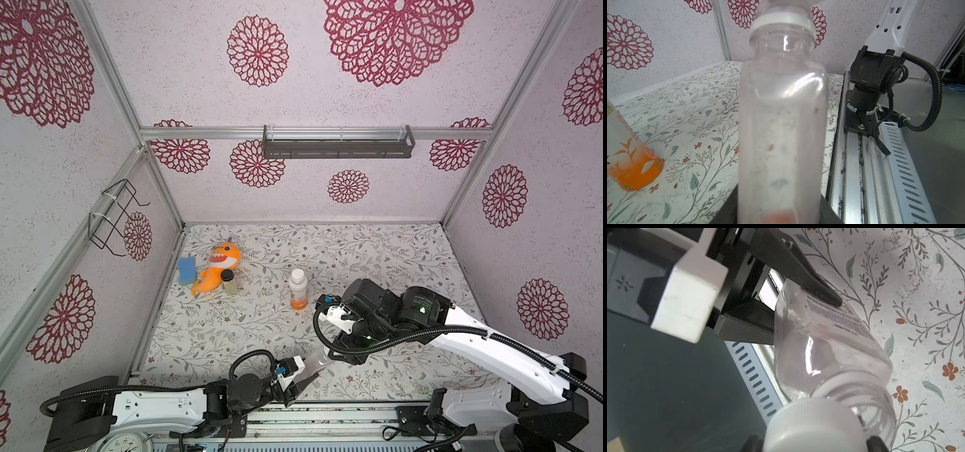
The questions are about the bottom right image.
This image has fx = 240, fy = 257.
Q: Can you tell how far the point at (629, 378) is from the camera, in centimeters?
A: approximately 49.3 cm
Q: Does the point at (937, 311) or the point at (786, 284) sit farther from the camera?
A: the point at (937, 311)
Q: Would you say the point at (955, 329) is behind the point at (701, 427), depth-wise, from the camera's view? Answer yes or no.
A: no
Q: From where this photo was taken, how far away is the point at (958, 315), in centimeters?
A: approximately 26.1 cm
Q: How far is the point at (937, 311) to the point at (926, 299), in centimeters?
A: approximately 1.8 cm
